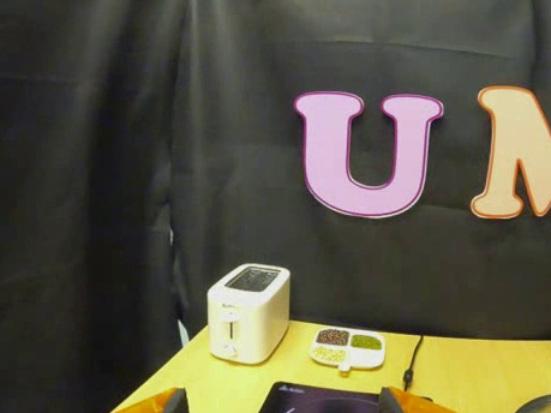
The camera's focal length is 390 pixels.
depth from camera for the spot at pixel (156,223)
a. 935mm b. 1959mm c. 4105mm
a.
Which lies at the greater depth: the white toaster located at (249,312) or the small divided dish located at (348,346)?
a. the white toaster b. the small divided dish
b.
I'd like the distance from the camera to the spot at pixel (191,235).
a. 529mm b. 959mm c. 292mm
b.
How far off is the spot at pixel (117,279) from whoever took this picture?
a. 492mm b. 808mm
b.
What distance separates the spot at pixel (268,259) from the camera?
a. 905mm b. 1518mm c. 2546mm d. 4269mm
a.
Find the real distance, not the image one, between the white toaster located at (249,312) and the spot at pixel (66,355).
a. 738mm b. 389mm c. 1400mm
b.
